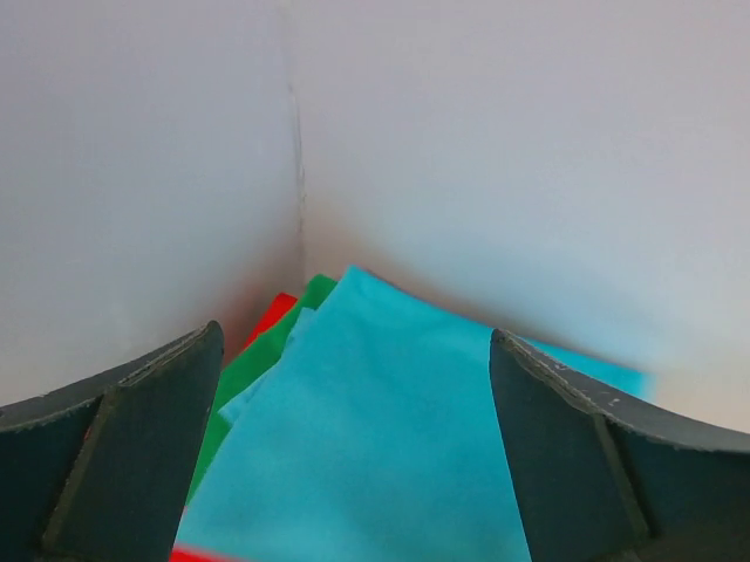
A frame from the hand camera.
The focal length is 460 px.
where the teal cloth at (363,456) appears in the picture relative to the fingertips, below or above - below
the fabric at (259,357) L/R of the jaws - left
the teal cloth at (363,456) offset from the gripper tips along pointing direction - 0.006 m
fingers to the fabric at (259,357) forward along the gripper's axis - 0.070 m
